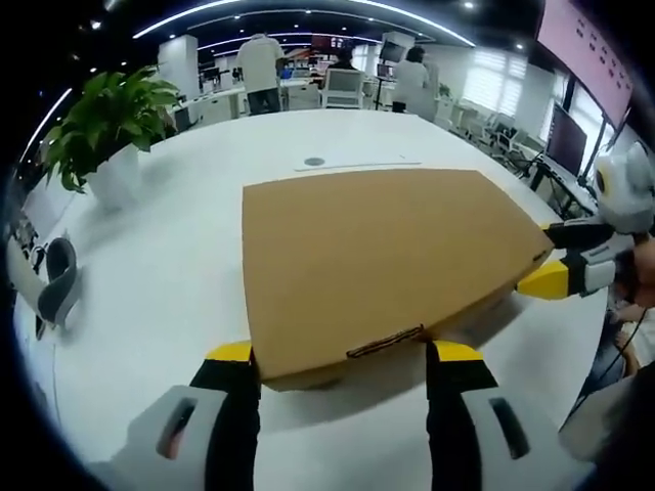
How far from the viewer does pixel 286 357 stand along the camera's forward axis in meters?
0.084

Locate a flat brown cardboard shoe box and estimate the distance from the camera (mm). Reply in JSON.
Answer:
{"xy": [379, 256], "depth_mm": 126}

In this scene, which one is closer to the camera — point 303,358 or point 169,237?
point 303,358

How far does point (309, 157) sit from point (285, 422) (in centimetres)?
44.8

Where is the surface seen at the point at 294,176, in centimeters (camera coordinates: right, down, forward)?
(-8.2, -13.0, 36.5)

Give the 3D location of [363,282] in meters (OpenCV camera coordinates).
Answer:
(0.013, 0.018, 0.114)

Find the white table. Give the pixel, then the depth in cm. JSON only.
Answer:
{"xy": [174, 276], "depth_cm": 20.4}

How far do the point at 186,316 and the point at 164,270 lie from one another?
8.5cm

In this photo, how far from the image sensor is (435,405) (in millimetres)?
66

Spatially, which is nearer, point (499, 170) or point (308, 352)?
point (308, 352)

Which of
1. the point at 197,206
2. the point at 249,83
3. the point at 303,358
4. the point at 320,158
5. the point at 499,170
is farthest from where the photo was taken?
the point at 249,83

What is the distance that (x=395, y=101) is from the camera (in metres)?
2.243

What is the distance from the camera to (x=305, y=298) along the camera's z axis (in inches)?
4.12

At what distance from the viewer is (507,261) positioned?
0.444 feet

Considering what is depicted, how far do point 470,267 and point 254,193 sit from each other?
17.0 cm

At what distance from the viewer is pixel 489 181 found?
0.733ft

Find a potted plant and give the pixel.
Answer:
(107, 133)

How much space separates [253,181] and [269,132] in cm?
30.8

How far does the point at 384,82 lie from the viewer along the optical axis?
2826mm

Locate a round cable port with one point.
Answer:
(314, 162)

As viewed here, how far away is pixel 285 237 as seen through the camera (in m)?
0.130
